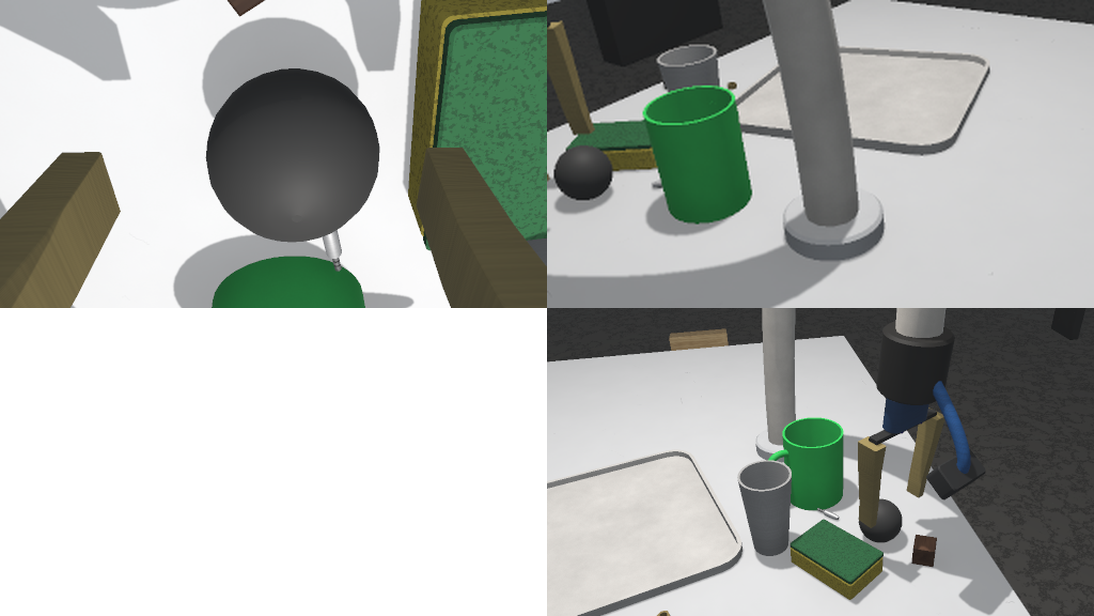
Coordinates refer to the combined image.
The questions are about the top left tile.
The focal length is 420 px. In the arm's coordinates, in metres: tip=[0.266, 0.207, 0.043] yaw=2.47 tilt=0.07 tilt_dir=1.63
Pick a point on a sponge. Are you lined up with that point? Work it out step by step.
Sponge: at (531, 89)
Spot straight below the gripper: (268, 179)
Error right in the picture ≈ 0.081 m
Error up in the picture ≈ 0.012 m
Picture right, in the arm's axes = (cos(yaw), sin(yaw)) = (cos(2.47), sin(2.47)) = (-0.783, 0.622)
Picture up, in the arm's axes = (-sin(yaw), cos(yaw)) = (-0.622, -0.783)
Move = error right · picture right + error up · picture up = 0.081 · (-0.783, 0.622) + 0.012 · (-0.622, -0.783) = (-0.071, 0.041) m
Target = tip + move = (0.266, 0.207) + (-0.071, 0.041) = (0.195, 0.248) m
Length of the move = √((-0.071)² + 0.041²) = 0.082 m
Lined up (within 0.02 m)? 0.082 ≥ 0.02, so no
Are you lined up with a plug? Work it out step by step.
Plug: at (334, 248)
Spot straight below the gripper: (268, 179)
Error right in the picture ≈ 0.025 m
Error up in the picture ≈ -0.090 m
Picture right, in the arm's axes = (cos(yaw), sin(yaw)) = (cos(2.47), sin(2.47)) = (-0.783, 0.622)
Picture up, in the arm's axes = (-sin(yaw), cos(yaw)) = (-0.622, -0.783)
Move = error right · picture right + error up · picture up = 0.025 · (-0.783, 0.622) + (-0.090) · (-0.622, -0.783) = (0.036, 0.086) m
Target = tip + move = (0.266, 0.207) + (0.036, 0.086) = (0.302, 0.293) m
Length of the move = √(0.036² + 0.086²) = 0.093 m
Lined up (within 0.02 m)? 0.093 ≥ 0.02, so no
